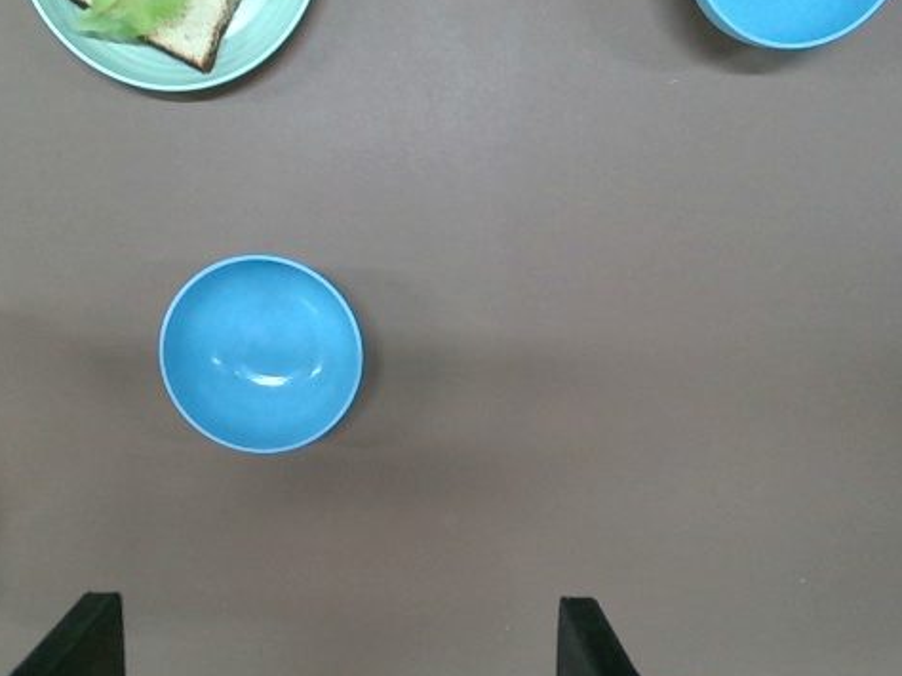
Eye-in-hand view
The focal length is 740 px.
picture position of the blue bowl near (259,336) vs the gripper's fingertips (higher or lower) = higher
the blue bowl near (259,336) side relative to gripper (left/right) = left
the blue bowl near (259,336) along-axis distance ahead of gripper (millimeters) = 373
